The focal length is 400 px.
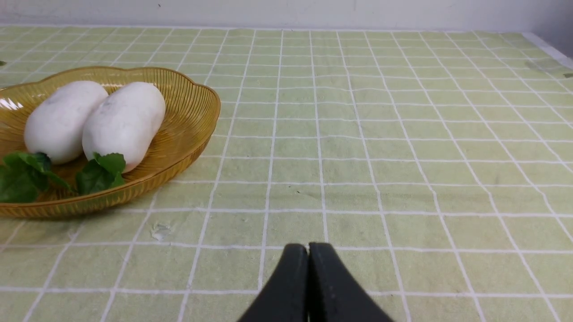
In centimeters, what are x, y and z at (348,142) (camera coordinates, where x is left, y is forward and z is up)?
(-6.8, 44.2, 2.5)

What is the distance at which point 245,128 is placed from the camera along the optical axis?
454 millimetres

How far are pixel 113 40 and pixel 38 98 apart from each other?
10.46 inches

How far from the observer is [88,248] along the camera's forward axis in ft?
1.00

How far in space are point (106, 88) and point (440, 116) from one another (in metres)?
0.39

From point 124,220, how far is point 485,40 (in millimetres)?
683

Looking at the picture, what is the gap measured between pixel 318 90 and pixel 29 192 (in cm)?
34.8

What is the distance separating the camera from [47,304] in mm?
267

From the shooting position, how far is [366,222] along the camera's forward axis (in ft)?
1.13

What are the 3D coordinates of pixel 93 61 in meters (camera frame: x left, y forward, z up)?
(0.281, 0.593, 0.152)

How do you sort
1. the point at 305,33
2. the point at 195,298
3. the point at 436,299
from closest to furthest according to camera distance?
the point at 436,299 → the point at 195,298 → the point at 305,33

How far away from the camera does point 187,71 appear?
0.57 m

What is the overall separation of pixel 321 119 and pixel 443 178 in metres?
0.15

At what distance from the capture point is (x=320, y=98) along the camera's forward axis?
0.52m

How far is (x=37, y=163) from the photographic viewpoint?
337 mm

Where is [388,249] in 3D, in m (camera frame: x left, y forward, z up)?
(-0.081, 0.321, -0.067)

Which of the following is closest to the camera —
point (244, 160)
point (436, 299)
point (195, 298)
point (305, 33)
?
point (436, 299)

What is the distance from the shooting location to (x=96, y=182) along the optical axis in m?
0.34

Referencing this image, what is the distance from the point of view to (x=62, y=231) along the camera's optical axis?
31.7 cm

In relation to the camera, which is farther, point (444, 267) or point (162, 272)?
point (162, 272)

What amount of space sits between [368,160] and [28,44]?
0.56m

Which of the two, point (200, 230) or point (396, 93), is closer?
point (200, 230)

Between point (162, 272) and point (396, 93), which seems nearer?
point (162, 272)
